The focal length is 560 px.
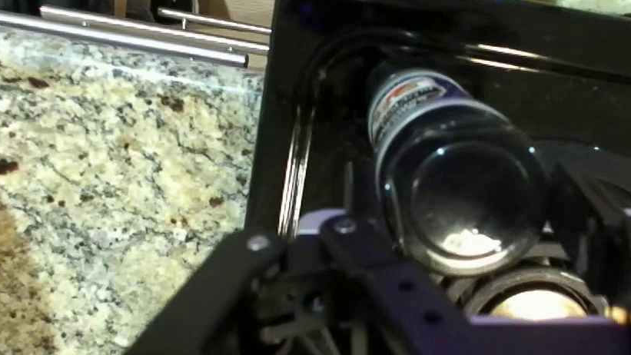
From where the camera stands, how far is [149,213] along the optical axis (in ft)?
1.070

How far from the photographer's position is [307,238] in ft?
0.420

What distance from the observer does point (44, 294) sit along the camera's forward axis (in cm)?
34.4

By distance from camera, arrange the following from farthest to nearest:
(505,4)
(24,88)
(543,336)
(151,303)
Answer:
(151,303), (24,88), (505,4), (543,336)

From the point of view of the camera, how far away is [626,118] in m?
0.241

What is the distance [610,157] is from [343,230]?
7.00 inches

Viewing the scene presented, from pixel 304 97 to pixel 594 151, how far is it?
5.22 inches

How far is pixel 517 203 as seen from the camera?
0.477 feet

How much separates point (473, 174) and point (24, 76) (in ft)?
0.852

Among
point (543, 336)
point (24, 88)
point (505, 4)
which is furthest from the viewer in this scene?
point (24, 88)

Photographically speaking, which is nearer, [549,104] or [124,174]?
[549,104]

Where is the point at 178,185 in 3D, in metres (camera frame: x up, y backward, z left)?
(-0.004, -0.320, 0.075)

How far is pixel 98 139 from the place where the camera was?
0.316 metres

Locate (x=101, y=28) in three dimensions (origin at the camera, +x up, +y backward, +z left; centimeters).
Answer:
(12.8, -49.0, 18.0)

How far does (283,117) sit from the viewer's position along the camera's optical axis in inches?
9.66

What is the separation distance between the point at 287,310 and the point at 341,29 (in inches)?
5.78

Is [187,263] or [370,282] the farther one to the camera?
[187,263]

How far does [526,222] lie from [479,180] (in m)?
0.018

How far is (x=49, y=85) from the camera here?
0.310 metres

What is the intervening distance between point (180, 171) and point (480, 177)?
0.688 feet

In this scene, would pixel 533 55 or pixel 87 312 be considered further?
pixel 87 312

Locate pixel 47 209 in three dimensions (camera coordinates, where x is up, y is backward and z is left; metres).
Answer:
(-0.017, -0.329, 0.148)

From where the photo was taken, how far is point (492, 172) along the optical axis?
14.3 cm
